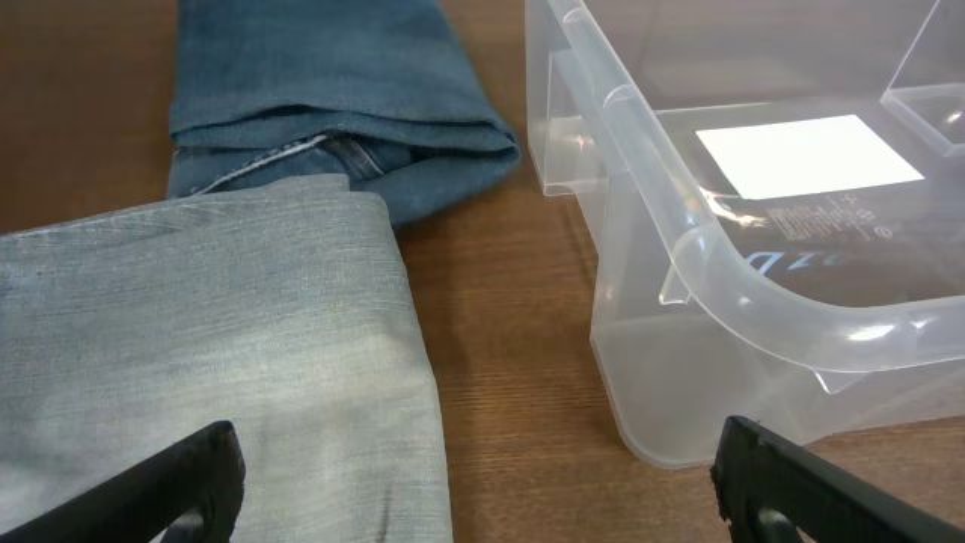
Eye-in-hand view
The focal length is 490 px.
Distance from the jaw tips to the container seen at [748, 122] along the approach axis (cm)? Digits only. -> 29.8
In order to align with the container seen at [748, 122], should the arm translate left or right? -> right
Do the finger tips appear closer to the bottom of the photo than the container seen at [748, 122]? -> yes
